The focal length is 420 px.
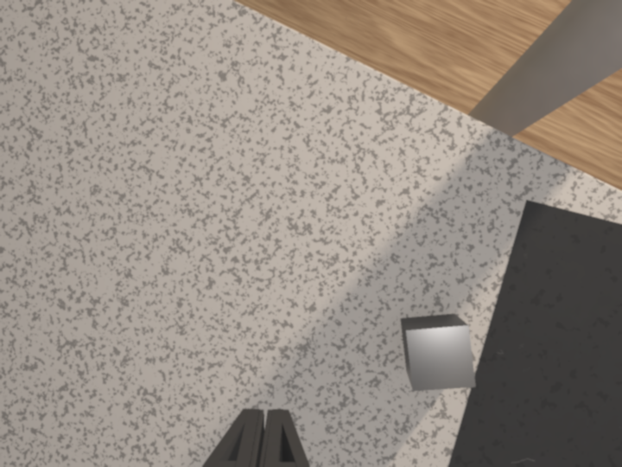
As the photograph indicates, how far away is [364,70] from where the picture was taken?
34.3cm

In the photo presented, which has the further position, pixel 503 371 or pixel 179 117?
pixel 179 117

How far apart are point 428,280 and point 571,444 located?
6.50 inches

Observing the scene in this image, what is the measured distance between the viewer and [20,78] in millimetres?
379

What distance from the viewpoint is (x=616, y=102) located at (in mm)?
881

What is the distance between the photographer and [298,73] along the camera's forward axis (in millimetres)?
349

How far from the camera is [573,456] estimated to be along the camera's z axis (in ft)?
1.06

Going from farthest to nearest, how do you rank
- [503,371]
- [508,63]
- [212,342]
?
1. [508,63]
2. [212,342]
3. [503,371]

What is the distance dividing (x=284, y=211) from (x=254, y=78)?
11.6 cm

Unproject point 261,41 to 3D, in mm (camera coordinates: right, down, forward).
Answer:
(-42, -162, 353)

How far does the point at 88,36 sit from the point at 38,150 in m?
0.11

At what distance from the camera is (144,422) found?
1.201 ft

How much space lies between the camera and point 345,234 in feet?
1.13

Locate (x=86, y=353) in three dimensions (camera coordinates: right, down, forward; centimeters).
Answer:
(-20.0, 10.7, 37.2)

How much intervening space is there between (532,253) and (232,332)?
9.90 inches

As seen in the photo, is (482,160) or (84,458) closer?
(482,160)

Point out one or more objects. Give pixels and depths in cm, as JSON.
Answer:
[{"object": "block", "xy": [437, 352], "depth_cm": 29.5}]

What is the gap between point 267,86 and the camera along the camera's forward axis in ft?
1.16
